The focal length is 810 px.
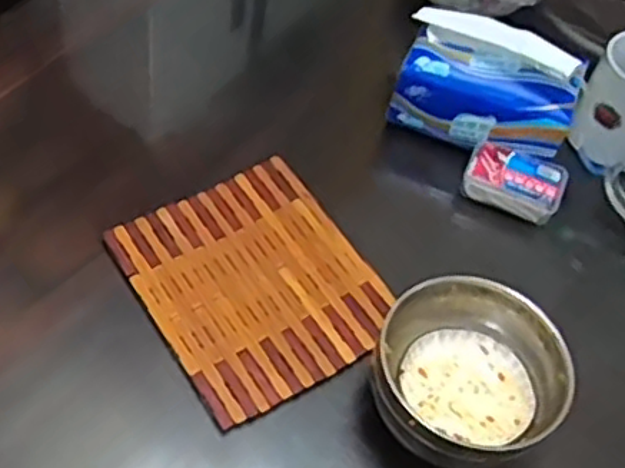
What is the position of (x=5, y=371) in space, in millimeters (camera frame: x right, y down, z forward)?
(-232, 103, 587)

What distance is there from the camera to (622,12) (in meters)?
0.961

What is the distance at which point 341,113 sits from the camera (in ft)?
3.940

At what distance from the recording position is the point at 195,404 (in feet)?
1.951

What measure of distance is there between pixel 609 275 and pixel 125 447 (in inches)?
19.25

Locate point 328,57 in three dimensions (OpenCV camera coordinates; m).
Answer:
(0.021, -0.259, 1.204)

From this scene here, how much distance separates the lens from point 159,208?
69.0 cm

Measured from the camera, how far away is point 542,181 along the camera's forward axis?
0.743 m

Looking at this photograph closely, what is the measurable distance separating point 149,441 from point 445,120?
15.78 inches

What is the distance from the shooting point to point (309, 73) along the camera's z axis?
124.6cm

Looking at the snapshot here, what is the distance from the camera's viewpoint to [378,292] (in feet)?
2.210

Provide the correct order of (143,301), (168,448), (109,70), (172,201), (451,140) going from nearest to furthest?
(168,448), (143,301), (172,201), (451,140), (109,70)

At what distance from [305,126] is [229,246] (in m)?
0.615

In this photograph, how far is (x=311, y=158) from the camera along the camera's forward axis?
50.31 inches

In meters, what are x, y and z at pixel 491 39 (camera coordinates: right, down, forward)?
(0.159, -0.174, 0.747)

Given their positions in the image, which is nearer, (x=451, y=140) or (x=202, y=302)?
(x=202, y=302)

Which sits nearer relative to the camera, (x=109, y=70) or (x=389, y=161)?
(x=389, y=161)

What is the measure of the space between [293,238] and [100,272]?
6.57 inches

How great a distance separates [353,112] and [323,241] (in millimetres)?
510

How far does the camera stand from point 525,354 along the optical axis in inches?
23.59

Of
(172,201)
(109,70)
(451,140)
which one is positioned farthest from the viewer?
(109,70)

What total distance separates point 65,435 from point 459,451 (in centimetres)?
27.6
